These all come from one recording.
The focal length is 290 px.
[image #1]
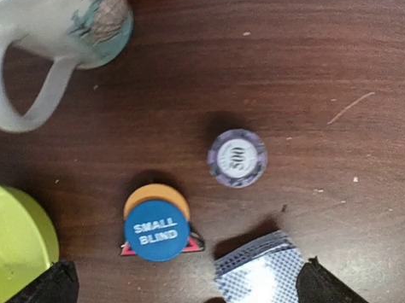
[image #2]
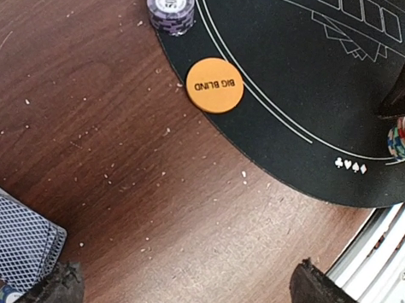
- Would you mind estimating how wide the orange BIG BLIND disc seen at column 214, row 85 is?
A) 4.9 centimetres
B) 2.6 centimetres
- A
